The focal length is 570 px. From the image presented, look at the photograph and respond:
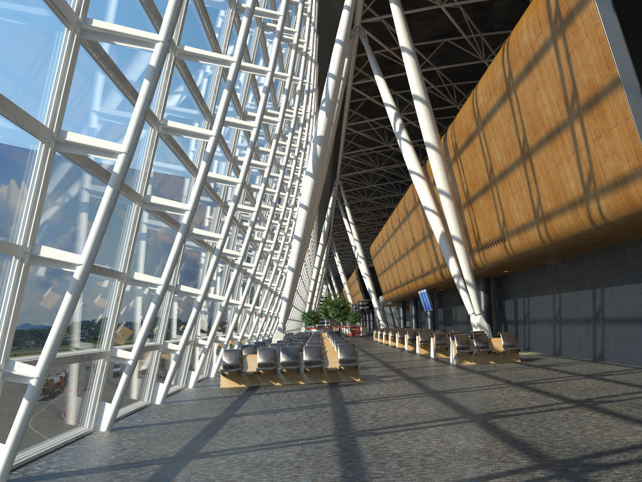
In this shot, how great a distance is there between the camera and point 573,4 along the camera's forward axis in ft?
35.7

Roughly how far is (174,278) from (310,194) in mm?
10143

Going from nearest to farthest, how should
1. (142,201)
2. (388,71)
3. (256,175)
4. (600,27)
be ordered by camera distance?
(142,201), (600,27), (256,175), (388,71)

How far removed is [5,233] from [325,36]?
23138mm

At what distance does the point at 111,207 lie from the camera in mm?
5422

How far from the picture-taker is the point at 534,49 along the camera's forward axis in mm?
12687

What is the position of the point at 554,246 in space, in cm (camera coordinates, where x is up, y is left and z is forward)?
(-16, -604, 1467)

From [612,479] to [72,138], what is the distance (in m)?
5.67

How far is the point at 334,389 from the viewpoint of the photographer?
37.2ft

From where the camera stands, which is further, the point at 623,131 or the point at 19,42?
the point at 623,131

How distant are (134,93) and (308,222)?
13.4 metres

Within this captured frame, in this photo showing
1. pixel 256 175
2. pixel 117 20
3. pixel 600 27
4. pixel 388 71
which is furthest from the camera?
pixel 388 71

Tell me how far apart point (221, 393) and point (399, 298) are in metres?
32.3

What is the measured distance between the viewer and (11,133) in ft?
16.3

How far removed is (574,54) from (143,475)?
34.8 feet

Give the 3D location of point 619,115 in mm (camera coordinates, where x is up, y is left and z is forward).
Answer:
(2195, -5284, 10298)

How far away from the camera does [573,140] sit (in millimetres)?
12002

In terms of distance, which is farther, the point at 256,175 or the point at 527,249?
the point at 256,175

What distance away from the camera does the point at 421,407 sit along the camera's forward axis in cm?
855

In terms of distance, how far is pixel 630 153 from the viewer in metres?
10.2

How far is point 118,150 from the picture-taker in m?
5.46

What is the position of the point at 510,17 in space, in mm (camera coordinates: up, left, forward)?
(12249, -10509, 32807)

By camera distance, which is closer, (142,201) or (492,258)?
(142,201)
